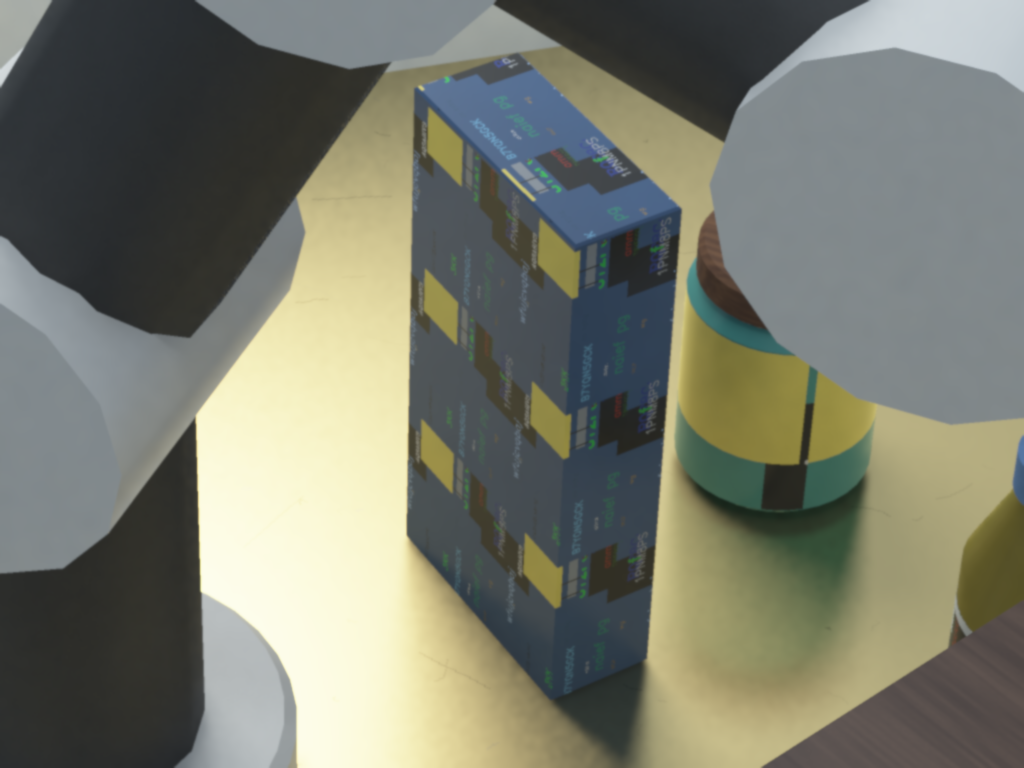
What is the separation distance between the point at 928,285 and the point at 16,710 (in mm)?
349

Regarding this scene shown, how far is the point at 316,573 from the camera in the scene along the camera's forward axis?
1255 mm

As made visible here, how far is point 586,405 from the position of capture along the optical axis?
1.136m

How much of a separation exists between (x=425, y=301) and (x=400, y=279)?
181mm

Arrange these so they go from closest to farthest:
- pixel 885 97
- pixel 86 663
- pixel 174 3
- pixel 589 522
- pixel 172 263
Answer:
pixel 885 97 < pixel 174 3 < pixel 172 263 < pixel 86 663 < pixel 589 522

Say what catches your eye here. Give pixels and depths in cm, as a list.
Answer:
- box [537,369]: 114.0 cm

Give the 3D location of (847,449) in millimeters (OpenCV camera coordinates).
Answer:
(112, 22, 1269)

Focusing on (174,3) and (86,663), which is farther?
(86,663)

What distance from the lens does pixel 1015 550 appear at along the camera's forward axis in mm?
1097

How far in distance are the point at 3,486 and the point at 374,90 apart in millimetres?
474

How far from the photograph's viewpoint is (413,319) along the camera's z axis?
120.5 cm

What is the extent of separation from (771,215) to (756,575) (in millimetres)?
394

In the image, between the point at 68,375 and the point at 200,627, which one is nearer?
the point at 68,375

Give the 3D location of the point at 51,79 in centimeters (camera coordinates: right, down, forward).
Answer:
(-11.6, -7.7, 95.6)

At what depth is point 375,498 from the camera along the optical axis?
4.210 ft

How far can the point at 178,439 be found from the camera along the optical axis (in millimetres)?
1060

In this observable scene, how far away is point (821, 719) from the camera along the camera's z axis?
1211 millimetres

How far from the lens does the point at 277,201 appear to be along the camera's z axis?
971mm
